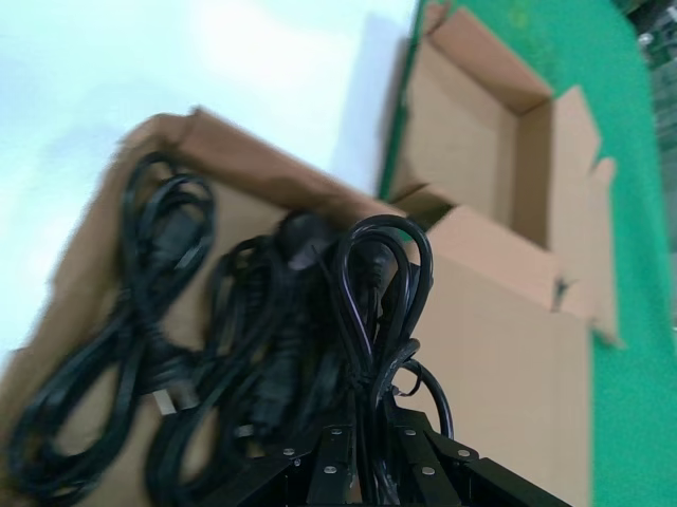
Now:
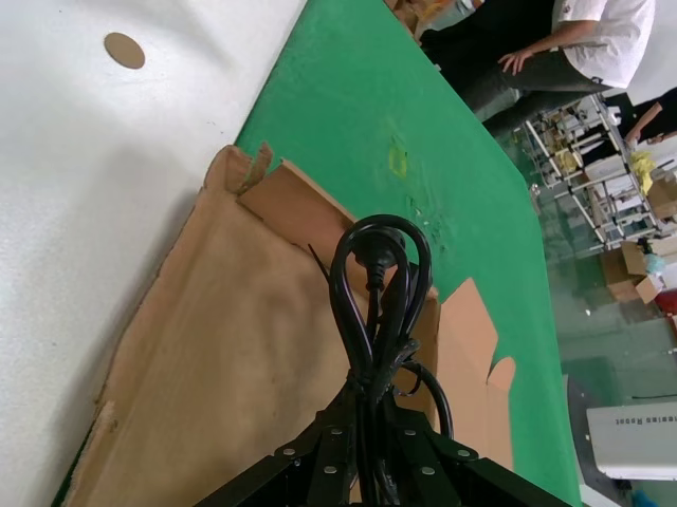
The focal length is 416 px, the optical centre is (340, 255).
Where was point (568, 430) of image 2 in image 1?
[665, 226]
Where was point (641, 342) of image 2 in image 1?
out of view
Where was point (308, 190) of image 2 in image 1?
[472, 23]
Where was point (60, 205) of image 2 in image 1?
[355, 42]
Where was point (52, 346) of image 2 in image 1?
[368, 104]
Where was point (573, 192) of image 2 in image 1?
out of view
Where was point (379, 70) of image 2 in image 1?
out of view
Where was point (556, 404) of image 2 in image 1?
[654, 206]
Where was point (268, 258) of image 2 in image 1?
[446, 73]
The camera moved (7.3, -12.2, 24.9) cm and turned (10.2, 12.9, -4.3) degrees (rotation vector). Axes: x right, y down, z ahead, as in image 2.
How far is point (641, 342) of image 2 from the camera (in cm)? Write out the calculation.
Same point in image 1: out of view, so can't triangulate
Depth by eye ≈ 443.1 cm
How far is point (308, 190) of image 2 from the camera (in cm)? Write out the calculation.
Same point in image 1: (472, 23)
Lens distortion: small
Corrected for the turn = (472, 23) rotated by (-10.2, -12.9, 4.3) degrees = (381, 126)
Shift in x = 381 - 308 = 73 px
Pixels from centre = 381 - 340 = 41 px
Depth = (focal length × move right - pixels from centre × move ahead) / shift = (416 × 7.3 - 41 × 24.9) / 73 = (3036.8 - 1020.9) / 73 = 2015.9 / 73 = 27.6 cm
